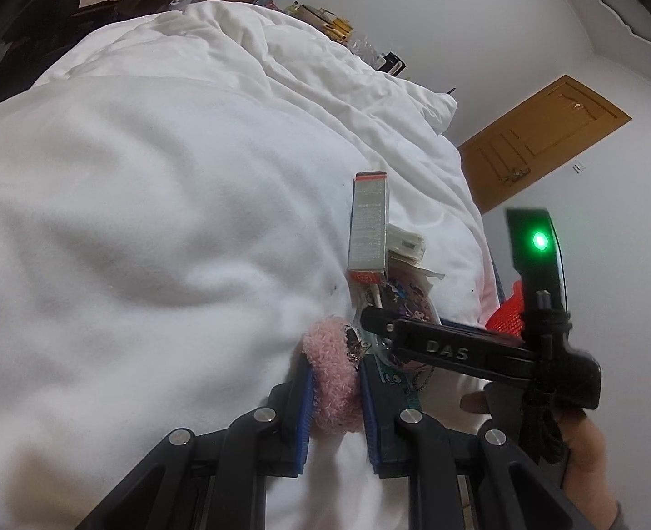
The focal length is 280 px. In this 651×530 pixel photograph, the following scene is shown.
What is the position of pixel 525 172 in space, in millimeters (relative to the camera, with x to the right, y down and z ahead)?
(1507, -749, 1649)

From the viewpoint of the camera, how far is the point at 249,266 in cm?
11.8

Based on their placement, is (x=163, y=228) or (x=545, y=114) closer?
(x=163, y=228)

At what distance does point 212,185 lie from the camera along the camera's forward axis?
0.343 ft

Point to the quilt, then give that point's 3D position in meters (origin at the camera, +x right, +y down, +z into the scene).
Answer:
(158, 212), at (-0.058, -0.019, 0.084)

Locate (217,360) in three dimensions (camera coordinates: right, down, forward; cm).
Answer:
(-3.9, 3.3, 9.0)

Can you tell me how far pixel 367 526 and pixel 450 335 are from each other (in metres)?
0.12

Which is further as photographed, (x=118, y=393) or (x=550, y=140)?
(x=550, y=140)

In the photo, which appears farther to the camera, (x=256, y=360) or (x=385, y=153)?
(x=385, y=153)

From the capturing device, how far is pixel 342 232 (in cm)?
20.0

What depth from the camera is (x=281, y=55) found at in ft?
1.42

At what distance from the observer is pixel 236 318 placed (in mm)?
104

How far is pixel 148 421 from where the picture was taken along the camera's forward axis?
0.208 ft

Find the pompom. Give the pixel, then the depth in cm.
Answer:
(335,376), 11.0 cm

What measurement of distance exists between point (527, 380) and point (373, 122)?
0.45m

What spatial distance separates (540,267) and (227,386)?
16.0 centimetres

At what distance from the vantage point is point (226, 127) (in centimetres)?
12.0

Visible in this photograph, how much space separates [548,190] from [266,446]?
2.15 m

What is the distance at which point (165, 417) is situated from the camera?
0.07 m
